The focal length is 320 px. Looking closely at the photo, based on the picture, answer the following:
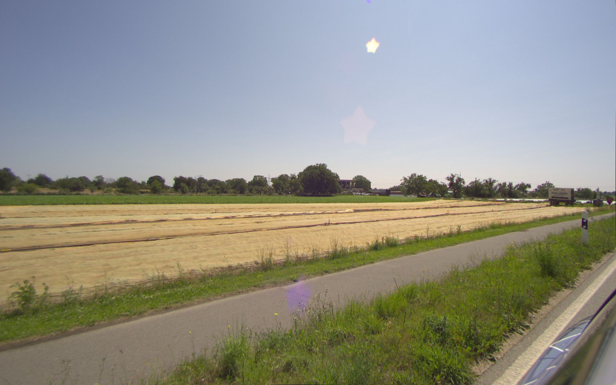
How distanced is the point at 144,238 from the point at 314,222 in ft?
39.2

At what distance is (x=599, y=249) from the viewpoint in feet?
24.8

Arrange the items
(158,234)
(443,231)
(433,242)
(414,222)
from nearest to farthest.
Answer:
(433,242) < (158,234) < (443,231) < (414,222)

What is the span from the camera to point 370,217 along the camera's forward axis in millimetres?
28779

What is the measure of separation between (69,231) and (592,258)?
22.1 metres

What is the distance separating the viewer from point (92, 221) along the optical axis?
2368cm

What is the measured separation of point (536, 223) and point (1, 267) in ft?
89.0

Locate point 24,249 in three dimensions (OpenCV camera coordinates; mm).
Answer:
(-11001, 2307, 12553)

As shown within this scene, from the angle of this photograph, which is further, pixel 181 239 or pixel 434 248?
pixel 181 239

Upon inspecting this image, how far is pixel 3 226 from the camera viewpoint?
20.8m

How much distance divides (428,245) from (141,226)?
57.6ft

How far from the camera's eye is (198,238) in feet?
50.8

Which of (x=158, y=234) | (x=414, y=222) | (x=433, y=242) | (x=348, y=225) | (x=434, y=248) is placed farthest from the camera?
(x=414, y=222)

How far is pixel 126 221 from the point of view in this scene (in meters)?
24.9

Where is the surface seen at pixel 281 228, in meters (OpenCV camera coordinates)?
(-1.48, 2.46, 20.60)

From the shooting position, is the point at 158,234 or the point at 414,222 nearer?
the point at 158,234

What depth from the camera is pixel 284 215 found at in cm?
3269

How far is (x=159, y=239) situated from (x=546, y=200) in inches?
2871

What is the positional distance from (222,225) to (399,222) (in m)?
13.6

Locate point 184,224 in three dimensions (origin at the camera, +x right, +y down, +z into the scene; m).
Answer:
(-8.29, 2.38, 22.08)

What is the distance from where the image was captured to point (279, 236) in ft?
53.1

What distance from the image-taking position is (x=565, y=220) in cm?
2324

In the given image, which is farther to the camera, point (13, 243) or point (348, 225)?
point (348, 225)
